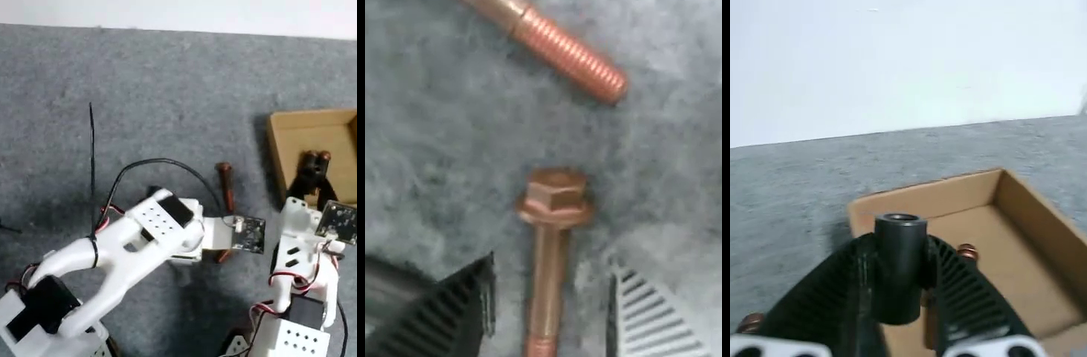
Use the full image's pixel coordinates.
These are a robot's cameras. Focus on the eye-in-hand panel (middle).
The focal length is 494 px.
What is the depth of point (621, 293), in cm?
11.2
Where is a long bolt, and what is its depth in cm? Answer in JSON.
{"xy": [501, 13], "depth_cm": 11.6}
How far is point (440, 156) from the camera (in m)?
0.137
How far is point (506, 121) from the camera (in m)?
0.131
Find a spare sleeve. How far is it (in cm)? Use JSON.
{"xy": [374, 285], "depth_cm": 14.2}
